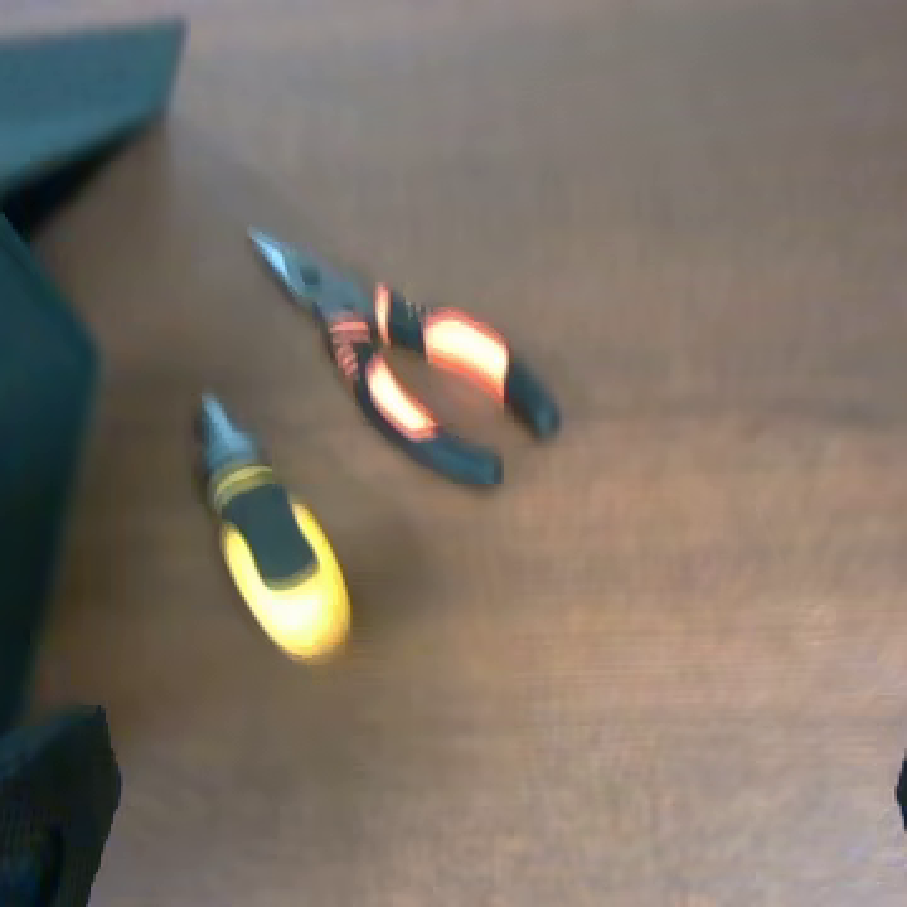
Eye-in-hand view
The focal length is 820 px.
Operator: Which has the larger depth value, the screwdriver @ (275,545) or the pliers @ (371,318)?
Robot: The pliers.
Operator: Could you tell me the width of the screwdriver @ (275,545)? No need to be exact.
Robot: 3 cm.
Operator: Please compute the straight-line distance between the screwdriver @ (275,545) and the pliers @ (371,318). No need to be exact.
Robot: 11 cm.
